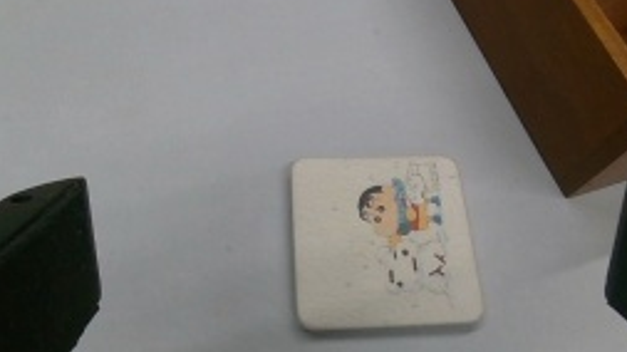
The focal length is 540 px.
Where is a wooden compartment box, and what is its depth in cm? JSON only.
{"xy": [588, 58], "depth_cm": 16.0}
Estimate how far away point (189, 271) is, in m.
0.168
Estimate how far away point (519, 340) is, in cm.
16.7
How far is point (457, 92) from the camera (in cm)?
20.4
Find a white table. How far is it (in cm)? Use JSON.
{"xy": [43, 45], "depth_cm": 19.8}
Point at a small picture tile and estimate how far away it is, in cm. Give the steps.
Location: (382, 244)
Edge pixels: (292, 246), (470, 241)
Span in pixels = √((470 - 292)² + (246 - 241)²) = 178 px
Physical span ≈ 5.8 cm
Depth = focal length · physical span / span in pixels = 540 · 5.8 / 178 = 17.6 cm
